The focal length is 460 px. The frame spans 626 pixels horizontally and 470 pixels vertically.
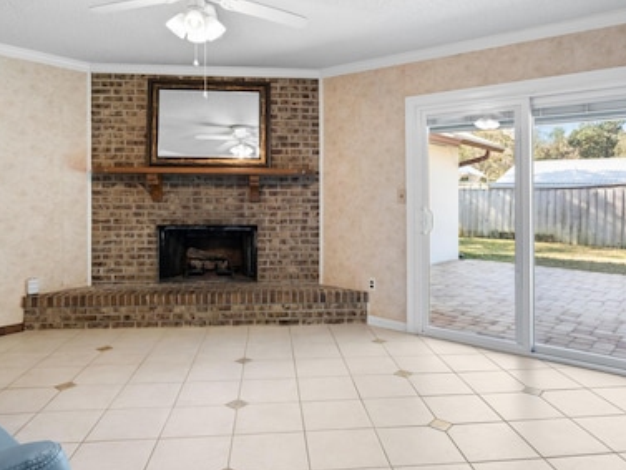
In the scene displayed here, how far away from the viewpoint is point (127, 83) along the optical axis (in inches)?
185

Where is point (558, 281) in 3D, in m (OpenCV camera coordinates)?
(1.95, 0.36, 3.67)

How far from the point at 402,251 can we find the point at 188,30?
2760 millimetres

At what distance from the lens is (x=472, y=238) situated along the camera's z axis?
406 cm

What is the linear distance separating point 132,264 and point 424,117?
3.29 m

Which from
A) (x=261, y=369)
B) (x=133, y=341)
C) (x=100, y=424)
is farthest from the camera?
(x=133, y=341)

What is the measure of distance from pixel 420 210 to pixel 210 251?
231cm

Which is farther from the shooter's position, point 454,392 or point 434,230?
point 434,230

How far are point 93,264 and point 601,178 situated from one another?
4720 mm

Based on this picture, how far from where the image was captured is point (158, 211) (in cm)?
488

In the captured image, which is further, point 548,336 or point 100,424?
point 548,336

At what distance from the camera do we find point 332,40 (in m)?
3.79

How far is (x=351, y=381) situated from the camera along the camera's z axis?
327 centimetres

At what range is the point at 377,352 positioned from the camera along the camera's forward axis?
3831 millimetres

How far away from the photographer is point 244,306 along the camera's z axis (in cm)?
462

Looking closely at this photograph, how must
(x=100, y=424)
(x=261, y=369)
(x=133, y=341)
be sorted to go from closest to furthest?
(x=100, y=424), (x=261, y=369), (x=133, y=341)

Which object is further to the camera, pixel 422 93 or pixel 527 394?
pixel 422 93

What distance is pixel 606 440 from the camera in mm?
2475

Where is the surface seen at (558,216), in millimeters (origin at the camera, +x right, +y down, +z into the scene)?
(1928, -153, 3585)

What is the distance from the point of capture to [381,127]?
14.4ft

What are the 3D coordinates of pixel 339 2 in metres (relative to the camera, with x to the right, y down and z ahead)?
(0.18, -1.58, 3.00)

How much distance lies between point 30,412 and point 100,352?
1.05m

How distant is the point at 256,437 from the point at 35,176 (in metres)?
3.43
